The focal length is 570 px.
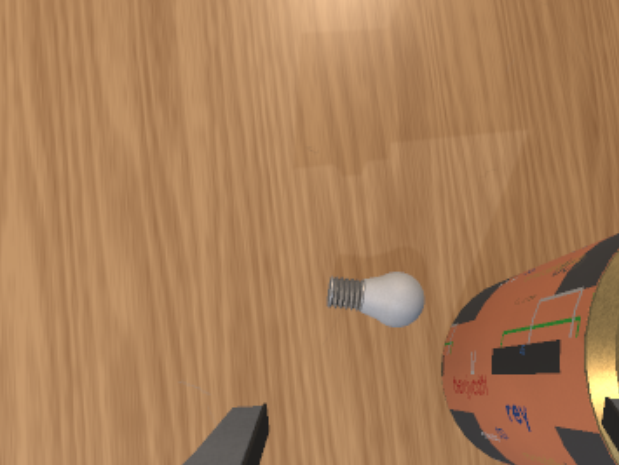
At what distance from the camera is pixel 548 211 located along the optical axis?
0.23 m

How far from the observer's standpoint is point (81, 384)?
20.2cm

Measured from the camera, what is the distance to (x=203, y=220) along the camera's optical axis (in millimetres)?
219

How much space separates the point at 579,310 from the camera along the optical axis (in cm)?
11.6

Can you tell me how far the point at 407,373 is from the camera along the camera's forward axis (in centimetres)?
21.0

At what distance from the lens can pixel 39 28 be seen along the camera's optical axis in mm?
232

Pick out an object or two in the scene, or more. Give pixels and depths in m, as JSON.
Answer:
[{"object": "bulb", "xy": [380, 296], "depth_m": 0.198}]

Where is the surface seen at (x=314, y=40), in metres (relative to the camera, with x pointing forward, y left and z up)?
(0.241, -0.004, 0.077)

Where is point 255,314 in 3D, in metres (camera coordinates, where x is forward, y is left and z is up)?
(0.212, 0.019, -0.030)

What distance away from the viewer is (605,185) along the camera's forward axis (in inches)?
9.28

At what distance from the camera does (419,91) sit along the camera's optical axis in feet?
0.79
